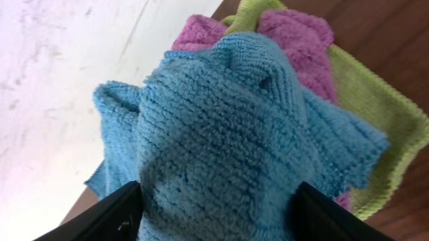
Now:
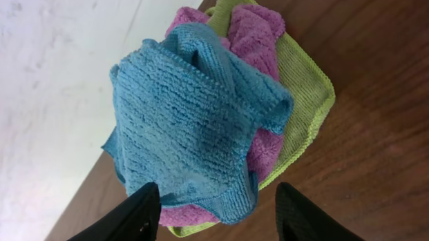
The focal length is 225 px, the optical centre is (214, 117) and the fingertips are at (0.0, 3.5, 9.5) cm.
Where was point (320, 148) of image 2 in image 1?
[403, 203]
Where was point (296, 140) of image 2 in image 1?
[364, 191]
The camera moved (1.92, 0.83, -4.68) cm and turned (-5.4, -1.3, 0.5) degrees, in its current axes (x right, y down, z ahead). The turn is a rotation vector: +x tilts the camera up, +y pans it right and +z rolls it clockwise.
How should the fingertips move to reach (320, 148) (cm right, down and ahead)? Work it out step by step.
Match in image 1: (403, 203)
Lens distortion: small
With the camera's turn undone = (403, 203) rotated by (5.4, 1.3, -0.5) degrees = (407, 179)
Shift in x = 407 - 320 = 87 px
Pixels from centre = 407 - 214 = 193 px
Depth = (focal length × move right - pixels from centre × move ahead) / shift = (225 × 1.92 - 193 × (-4.68)) / 87 = (432 - (-903.24)) / 87 = 1335.24 / 87 = 15.3 cm
Right of the camera = (x - centre x) × depth / focal length = (320 - 214) × 15.3 / 225 = 7.2 cm
Down from the camera = (y - centre y) × depth / focal length = (148 - 117) × 15.3 / 225 = 2.1 cm
From the fingertips = (right, down, depth) - fingertips = (7.2, 2.1, 15.3) - (0.0, 3.5, 9.5) = (7.2, -1.4, 5.8) cm
Between the fingers? no
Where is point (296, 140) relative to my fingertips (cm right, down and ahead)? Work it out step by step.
Match in image 1: (364, 191)
Lens distortion: small
With the camera's turn undone = (364, 191) rotated by (5.4, 1.3, -0.5) degrees = (368, 168)
Shift in x = 368 - 296 = 72 px
Pixels from centre = 368 - 214 = 154 px
Depth = (focal length × move right - pixels from centre × move ahead) / shift = (225 × 1.92 - 154 × (-4.68)) / 72 = (432 - (-720.72)) / 72 = 1152.72 / 72 = 16.0 cm
Right of the camera = (x - centre x) × depth / focal length = (296 - 214) × 16.0 / 225 = 5.8 cm
Down from the camera = (y - centre y) × depth / focal length = (140 - 117) × 16.0 / 225 = 1.6 cm
From the fingertips = (right, down, depth) - fingertips = (5.8, 1.6, 16.0) - (0.0, 3.5, 9.5) = (5.8, -1.9, 6.5) cm
Between the fingers? no
